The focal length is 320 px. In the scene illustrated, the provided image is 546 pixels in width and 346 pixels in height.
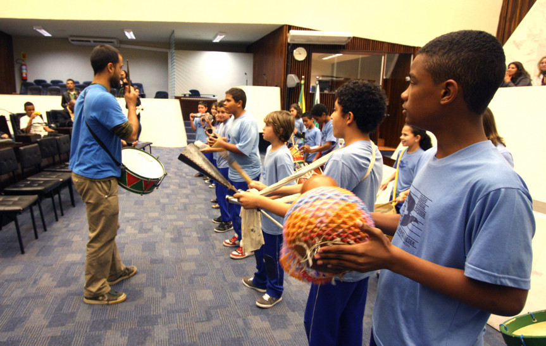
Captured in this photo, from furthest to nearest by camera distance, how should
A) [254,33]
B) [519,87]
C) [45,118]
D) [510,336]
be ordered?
[254,33] → [45,118] → [519,87] → [510,336]

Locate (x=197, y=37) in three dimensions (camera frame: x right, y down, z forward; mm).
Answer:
(-3009, -5378, 12609)

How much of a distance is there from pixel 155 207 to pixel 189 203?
0.53 meters

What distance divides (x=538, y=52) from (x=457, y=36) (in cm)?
922

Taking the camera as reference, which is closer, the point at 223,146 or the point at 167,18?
the point at 223,146

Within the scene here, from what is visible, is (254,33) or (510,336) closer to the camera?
(510,336)

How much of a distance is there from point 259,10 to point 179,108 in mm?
3840

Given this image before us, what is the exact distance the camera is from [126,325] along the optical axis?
2.27 m

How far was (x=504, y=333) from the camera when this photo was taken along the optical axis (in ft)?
3.53

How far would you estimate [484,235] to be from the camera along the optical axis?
653 millimetres

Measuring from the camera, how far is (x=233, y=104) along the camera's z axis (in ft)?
11.0

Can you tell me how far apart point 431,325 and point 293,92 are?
9.56 meters

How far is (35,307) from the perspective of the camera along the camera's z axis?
2420 mm

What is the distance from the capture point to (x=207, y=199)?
17.3 ft

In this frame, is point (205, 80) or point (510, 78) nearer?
point (510, 78)

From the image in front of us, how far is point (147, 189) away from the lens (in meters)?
2.57

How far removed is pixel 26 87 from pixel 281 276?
1364 centimetres

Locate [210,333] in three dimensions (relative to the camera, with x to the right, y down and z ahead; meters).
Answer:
(-0.43, 1.12, 2.22)

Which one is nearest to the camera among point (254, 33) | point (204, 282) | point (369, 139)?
point (369, 139)

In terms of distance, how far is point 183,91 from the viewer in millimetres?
13875

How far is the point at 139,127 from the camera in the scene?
266 centimetres

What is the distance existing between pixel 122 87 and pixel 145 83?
13.6 metres

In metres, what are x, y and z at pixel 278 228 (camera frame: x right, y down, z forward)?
(0.04, 0.42, 2.41)
